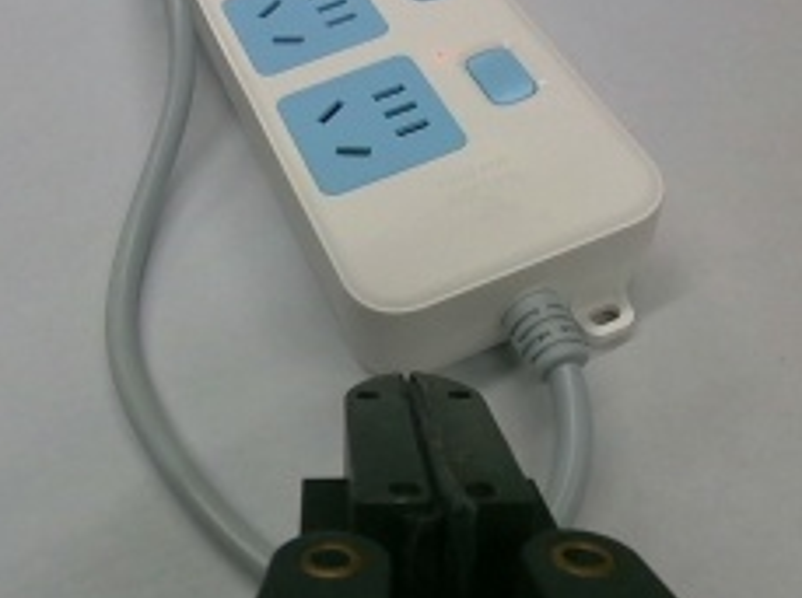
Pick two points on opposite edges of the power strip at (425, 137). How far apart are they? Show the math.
True size ≈ 7.3 cm
Opposite edges: (290, 203), (570, 68)
Apparent size = √((570 − 290)² + (203 − 68)²) = 311 px
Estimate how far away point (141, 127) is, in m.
0.221
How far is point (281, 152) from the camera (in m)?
0.170
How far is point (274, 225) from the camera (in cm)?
19.9
